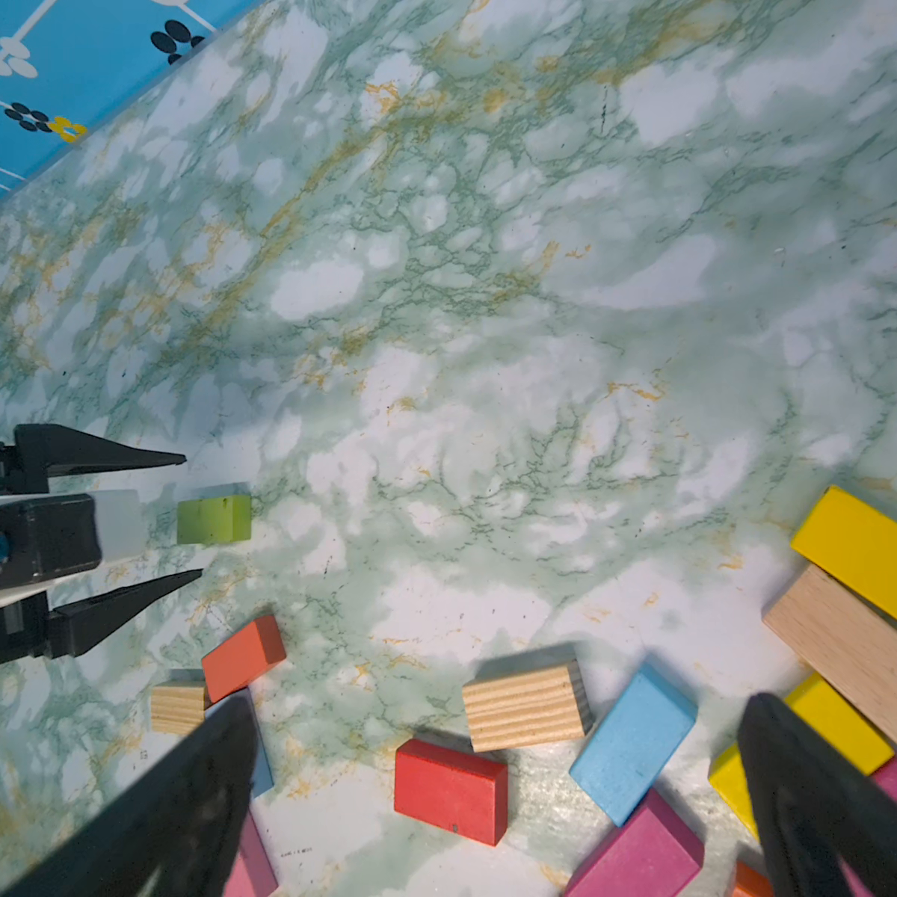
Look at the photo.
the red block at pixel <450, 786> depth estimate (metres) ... 0.243
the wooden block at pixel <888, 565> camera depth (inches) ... 7.2
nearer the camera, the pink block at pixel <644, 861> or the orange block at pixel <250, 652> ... pink block
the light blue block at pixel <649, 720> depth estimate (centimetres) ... 21.1
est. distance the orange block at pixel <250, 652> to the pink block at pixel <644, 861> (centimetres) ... 23.6
